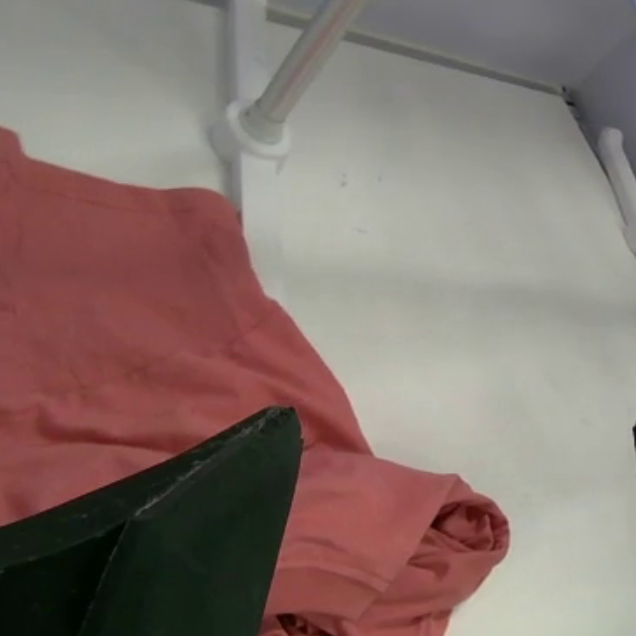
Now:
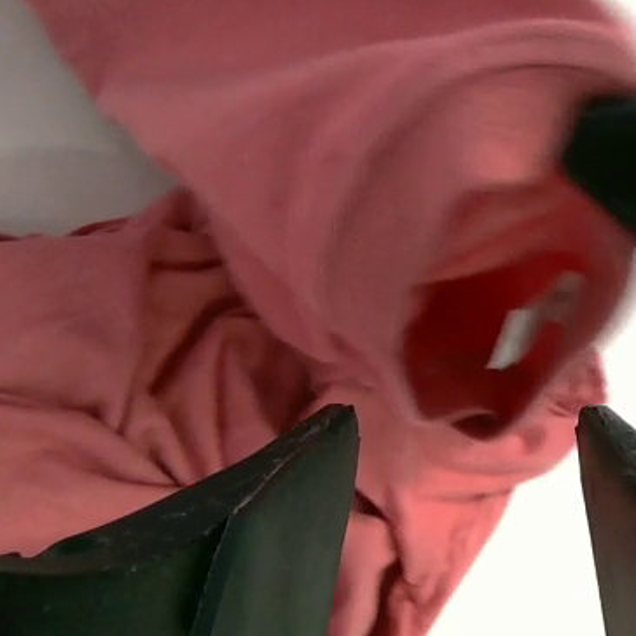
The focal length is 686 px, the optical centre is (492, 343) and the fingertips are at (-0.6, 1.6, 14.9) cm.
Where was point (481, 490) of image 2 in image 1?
[415, 614]
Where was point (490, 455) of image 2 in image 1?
[411, 588]
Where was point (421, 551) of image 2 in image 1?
out of view
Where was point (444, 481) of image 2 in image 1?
[380, 612]
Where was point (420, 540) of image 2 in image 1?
out of view
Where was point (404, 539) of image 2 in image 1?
out of view
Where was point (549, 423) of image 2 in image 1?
[453, 559]
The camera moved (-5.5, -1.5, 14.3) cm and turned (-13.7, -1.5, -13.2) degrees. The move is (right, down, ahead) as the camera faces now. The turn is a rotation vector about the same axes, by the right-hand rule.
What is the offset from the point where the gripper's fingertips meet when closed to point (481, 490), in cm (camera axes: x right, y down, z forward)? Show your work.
Match in image 1: (415, 614)
Lens distortion: small
Corrected for the turn = (415, 614) rotated by (13.7, 1.5, 13.2) degrees = (399, 418)
Shift in x = 399 − 481 = -82 px
Pixels from centre = 399 − 492 = -93 px
Depth = (focal length × move right − pixels from centre × move ahead) / shift = (686 × (-5.5) − (-93) × 14.3) / (-82) = (-3773 − (-1329.9)) / (-82) = -2443.1 / (-82) = 29.8 cm
Right of the camera = (x − centre x) × depth / focal length = (481 − 492) × 29.8 / 686 = -0.5 cm
Down from the camera = (y − centre y) × depth / focal length = (490 − 343) × 29.8 / 686 = 6.4 cm
From the fingertips = (right, down, depth) − fingertips = (-0.5, 6.4, 29.8) − (-0.6, 1.6, 14.9) = (0.1, 4.8, 14.9) cm
Between the fingers? no
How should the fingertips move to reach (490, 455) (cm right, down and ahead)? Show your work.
Match in image 1: (411, 588)
Lens distortion: small
Corrected for the turn = (411, 588) rotated by (13.7, 1.5, 13.2) degrees = (400, 394)
Shift in x = 400 − 490 = -90 px
Pixels from centre = 400 − 492 = -92 px
Depth = (focal length × move right − pixels from centre × move ahead) / shift = (686 × (-5.5) − (-92) × 14.3) / (-90) = (-3773 − (-1315.6)) / (-90) = -2457.4 / (-90) = 27.3 cm
Right of the camera = (x − centre x) × depth / focal length = (490 − 492) × 27.3 / 686 = -0.1 cm
Down from the camera = (y − centre y) × depth / focal length = (455 − 343) × 27.3 / 686 = 4.5 cm
From the fingertips = (right, down, depth) − fingertips = (-0.1, 4.5, 27.3) − (-0.6, 1.6, 14.9) = (0.5, 2.9, 12.4) cm
Between the fingers? no
